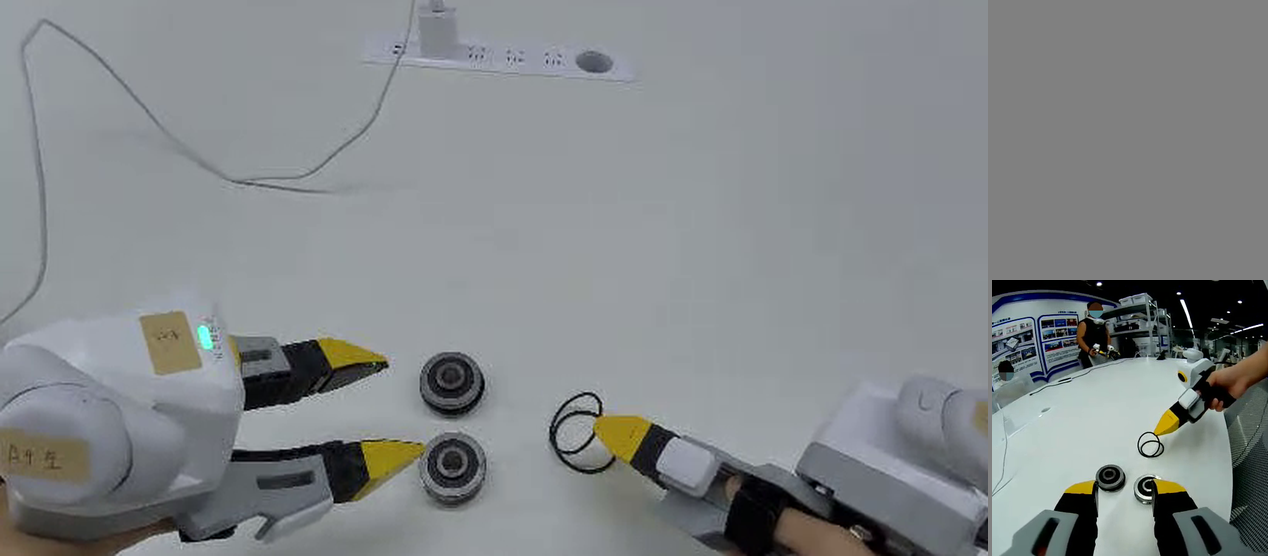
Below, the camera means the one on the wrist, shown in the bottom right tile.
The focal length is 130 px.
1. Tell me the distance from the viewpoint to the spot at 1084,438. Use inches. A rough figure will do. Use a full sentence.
Relative to the camera, the spot at 1084,438 sits at a depth of 11in.
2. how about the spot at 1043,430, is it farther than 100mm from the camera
yes
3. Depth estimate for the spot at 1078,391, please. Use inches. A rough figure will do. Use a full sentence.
Relative to the camera, the spot at 1078,391 sits at a depth of 23in.
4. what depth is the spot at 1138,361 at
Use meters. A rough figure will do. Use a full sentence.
The camera is separated from the spot at 1138,361 by 1.29m.
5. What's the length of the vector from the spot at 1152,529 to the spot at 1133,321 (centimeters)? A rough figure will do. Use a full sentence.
The actual distance between the spot at 1152,529 and the spot at 1133,321 is close to 274cm.
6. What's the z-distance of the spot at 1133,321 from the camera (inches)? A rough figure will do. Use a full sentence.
The range from the camera to the spot at 1133,321 is 80in.
